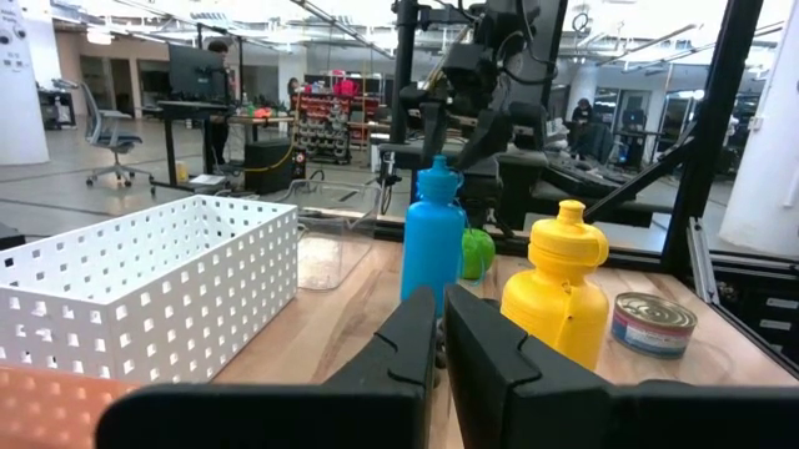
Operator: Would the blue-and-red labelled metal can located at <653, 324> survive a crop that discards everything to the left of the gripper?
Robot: Yes.
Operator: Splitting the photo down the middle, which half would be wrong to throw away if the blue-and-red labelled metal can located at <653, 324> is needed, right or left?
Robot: Right.
